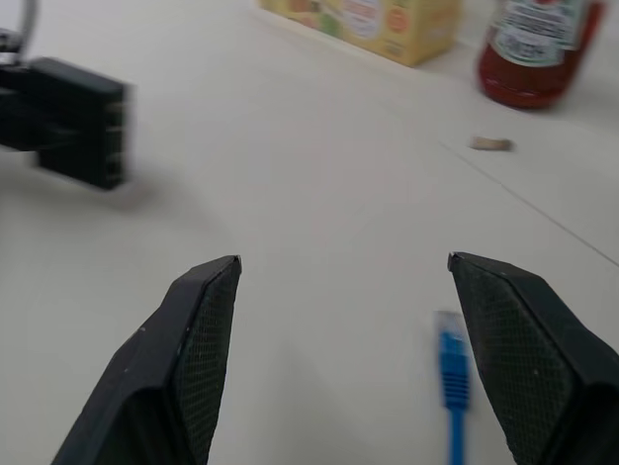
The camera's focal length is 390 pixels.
### closest to cam between the spot at [310, 370] and the spot at [514, 342]?
spot at [514, 342]

### I need to know which of the spot at [567, 322] and the spot at [424, 376] is farther from the camera.
spot at [424, 376]

### Estimate depth: the spot at [463, 254]. Use cm. Number only.
10.1

### how much behind the spot at [171, 372] is the spot at [487, 91]
Use cm. Number only.
25.0

